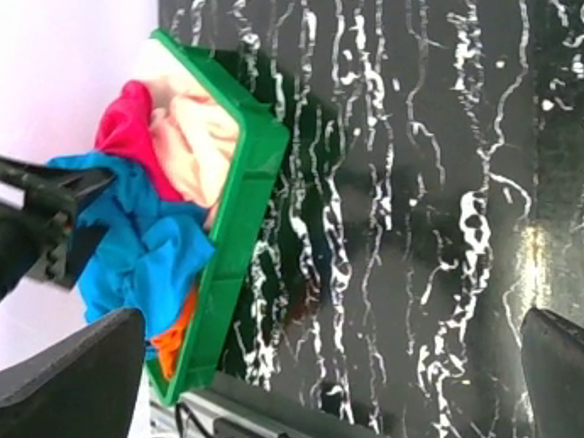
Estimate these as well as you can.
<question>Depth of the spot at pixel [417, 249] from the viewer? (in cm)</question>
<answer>That's 51.3 centimeters.</answer>
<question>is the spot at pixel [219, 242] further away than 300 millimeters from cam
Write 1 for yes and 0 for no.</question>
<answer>1</answer>
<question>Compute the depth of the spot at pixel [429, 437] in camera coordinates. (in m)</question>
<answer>Roughly 0.508 meters.</answer>
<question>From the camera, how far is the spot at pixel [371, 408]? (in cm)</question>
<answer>56.4 centimeters or so.</answer>
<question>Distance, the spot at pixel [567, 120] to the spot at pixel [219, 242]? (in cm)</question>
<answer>Just about 37.2 centimeters.</answer>
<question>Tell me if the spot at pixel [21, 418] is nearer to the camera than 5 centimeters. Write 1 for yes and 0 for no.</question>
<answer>0</answer>
